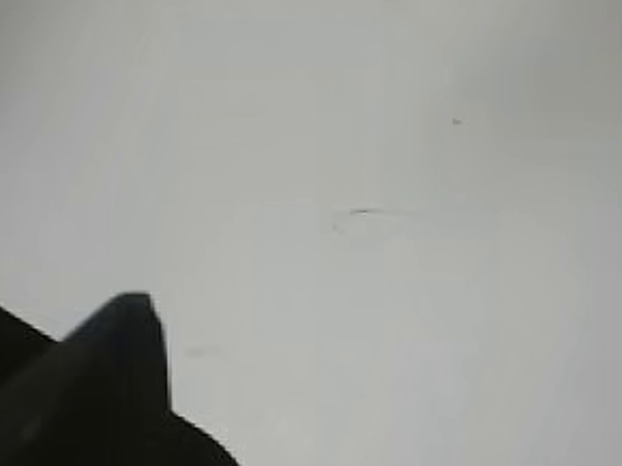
Operator: What distance is pixel x=176, y=153 from the camera at in inches? Just the number.
Robot: 15.8
Operator: What is the distance between the camera and pixel x=95, y=269 in inches? Just the number.
Robot: 16.1
Operator: Any idea how far pixel x=209, y=428 is from pixel x=376, y=387 in inches? Just the number.
Robot: 2.5
Operator: From the camera's point of view, is pixel x=209, y=428 more than 8 inches away?
Robot: Yes
Operator: Estimate, in the real 3D scene, the distance from pixel x=350, y=456 to pixel x=176, y=153. Report lengths in inches. Just the number.
Robot: 5.0
Operator: How much distance separates the camera from pixel x=468, y=63 in inches? Just the number.
Robot: 15.0
Operator: i need the depth for pixel x=350, y=456
Report lengths in inches. Just the number.
Robot: 15.6
